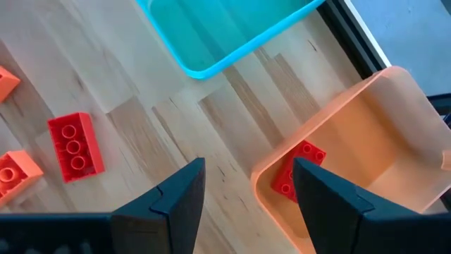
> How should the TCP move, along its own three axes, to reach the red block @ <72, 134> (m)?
Move 0.169 m left, 0.031 m down and 0.115 m forward.
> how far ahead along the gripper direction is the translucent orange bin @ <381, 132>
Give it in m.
About 0.164 m.
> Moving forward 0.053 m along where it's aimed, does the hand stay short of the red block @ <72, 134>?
yes
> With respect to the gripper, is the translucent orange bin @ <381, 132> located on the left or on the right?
Right for the translucent orange bin @ <381, 132>.
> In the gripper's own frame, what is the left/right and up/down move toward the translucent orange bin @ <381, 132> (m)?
You'd move 0.175 m right and 0.049 m down.
